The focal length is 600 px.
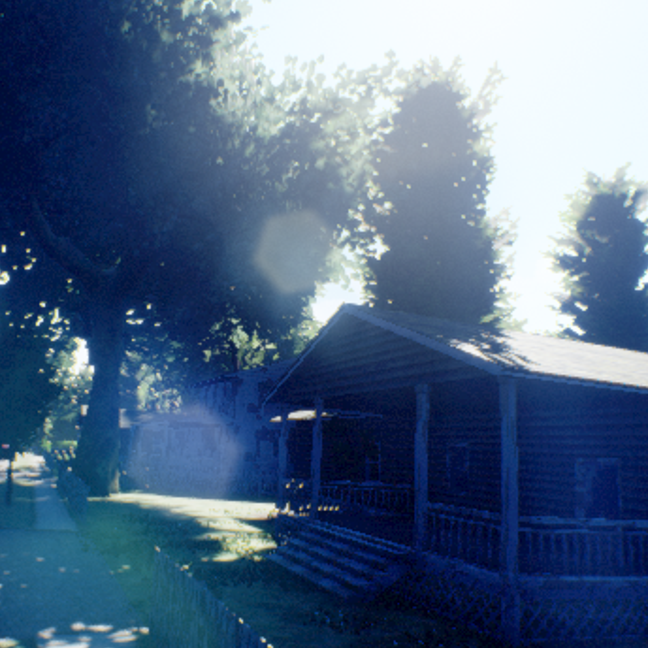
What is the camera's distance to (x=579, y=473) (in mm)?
15667

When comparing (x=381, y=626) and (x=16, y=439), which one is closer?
(x=381, y=626)

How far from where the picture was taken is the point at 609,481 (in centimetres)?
2561

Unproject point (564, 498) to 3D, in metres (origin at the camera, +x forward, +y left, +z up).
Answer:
(15.85, -5.88, -4.37)

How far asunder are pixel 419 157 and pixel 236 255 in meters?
10.9

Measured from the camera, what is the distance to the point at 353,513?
2028 cm

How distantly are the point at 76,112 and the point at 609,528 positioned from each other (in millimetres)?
25296

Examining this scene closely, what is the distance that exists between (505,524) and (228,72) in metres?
24.1

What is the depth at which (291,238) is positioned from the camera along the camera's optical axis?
29.7m

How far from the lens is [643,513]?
45.9ft

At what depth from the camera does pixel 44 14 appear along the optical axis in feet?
73.1

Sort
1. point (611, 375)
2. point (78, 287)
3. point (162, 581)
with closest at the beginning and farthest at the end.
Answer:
point (162, 581) < point (611, 375) < point (78, 287)

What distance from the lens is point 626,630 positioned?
1199cm

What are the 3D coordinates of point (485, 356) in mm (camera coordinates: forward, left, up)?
(10965, -2732, -584)

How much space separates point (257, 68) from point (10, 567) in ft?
105

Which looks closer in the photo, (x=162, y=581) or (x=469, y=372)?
(x=162, y=581)

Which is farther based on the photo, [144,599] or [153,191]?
[153,191]

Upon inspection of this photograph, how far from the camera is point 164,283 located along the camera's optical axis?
32661mm

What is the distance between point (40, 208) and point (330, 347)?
22.1 metres

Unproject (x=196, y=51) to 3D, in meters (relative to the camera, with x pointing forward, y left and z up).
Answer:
(27.49, 5.97, 12.49)

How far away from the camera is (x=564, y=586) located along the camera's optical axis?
10.9 m

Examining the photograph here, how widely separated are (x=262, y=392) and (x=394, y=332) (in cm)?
3167

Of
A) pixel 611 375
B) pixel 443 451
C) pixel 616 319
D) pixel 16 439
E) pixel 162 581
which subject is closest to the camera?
pixel 162 581
